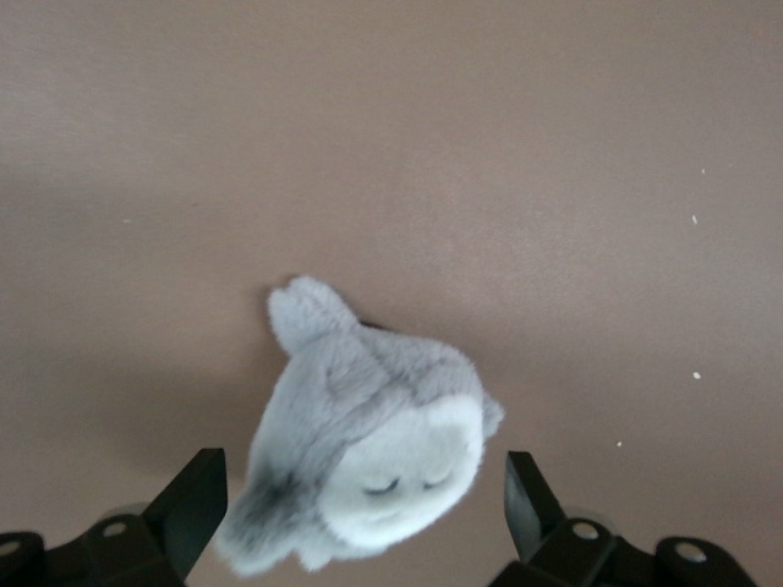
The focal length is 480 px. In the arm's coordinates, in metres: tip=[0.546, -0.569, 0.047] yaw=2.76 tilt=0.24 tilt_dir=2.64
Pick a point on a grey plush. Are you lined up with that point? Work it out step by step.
Grey plush: at (367, 440)
Spot straight below the gripper: (365, 477)
Offset right in the image ≈ 0.000 m
Offset up in the image ≈ 0.015 m
Image right, in the arm's axes = (cos(yaw), sin(yaw)) = (cos(2.76), sin(2.76)) = (-0.928, 0.372)
Image up, in the arm's axes = (-sin(yaw), cos(yaw)) = (-0.372, -0.928)
Move = offset right * image right + offset up * image up = 0.000 * (-0.928, 0.372) + 0.015 * (-0.372, -0.928) = (-0.006, -0.014) m
Goal = tip + move = (0.546, -0.569) + (-0.006, -0.014) = (0.540, -0.583) m
Length of the move = sqrt((-0.006)^2 + (-0.014)^2) = 0.015 m
Lined up (within 0.02 m)? 0.015 < 0.02, so yes
